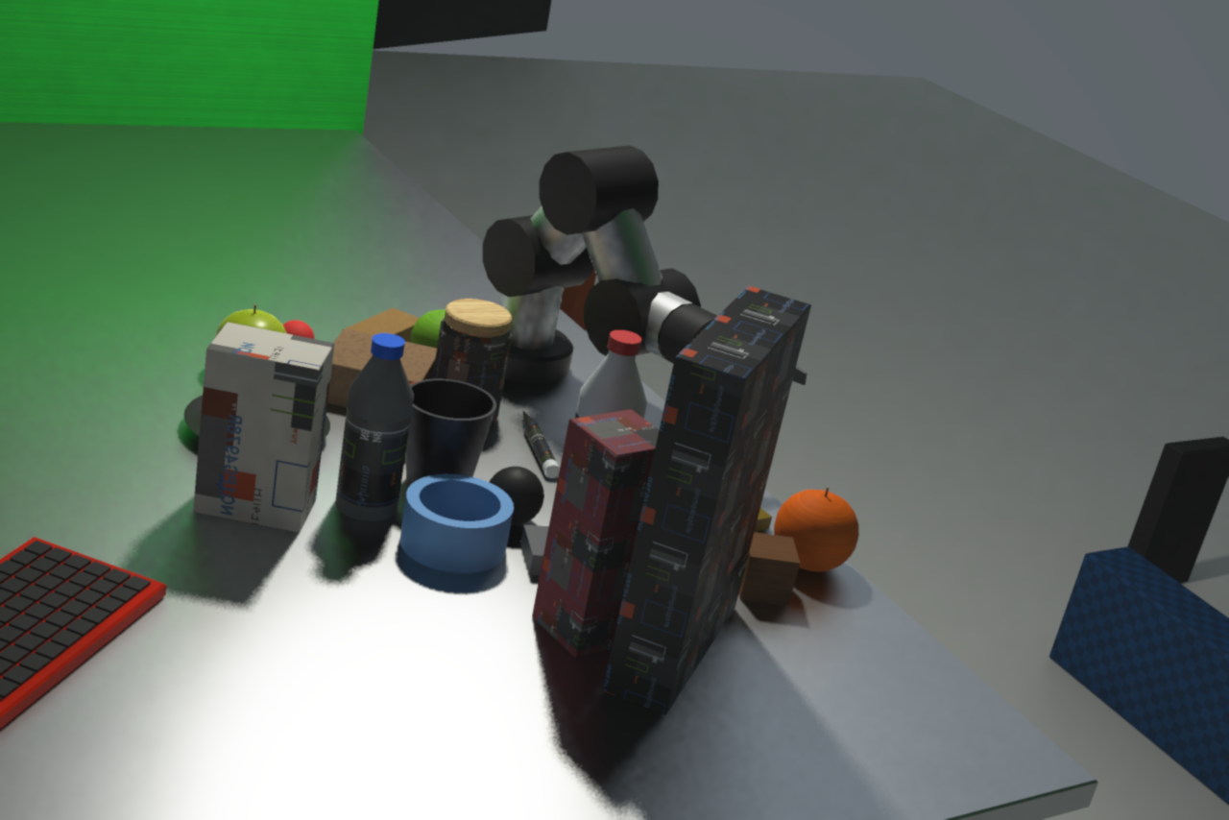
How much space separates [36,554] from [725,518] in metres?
0.574

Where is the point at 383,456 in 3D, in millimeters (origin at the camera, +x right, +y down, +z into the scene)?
(-214, 43, 1498)

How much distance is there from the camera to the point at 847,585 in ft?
5.189

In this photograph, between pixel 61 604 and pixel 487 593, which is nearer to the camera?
pixel 61 604

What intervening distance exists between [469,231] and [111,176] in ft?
1.635

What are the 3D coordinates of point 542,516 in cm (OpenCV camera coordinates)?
(-7.1, 10.5, 159.5)

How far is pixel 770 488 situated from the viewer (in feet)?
11.465

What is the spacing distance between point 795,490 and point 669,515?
7.455 feet

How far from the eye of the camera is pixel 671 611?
129.4 cm

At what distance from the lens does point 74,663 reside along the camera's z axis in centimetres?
123.9

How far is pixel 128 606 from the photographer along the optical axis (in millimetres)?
1308

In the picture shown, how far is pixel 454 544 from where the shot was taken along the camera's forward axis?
57.37 inches

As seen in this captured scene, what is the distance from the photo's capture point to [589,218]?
1720mm

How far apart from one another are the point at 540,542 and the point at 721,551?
23.0 centimetres

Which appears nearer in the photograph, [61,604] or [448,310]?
[61,604]

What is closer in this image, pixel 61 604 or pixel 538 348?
pixel 61 604

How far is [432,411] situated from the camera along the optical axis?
161.5 centimetres
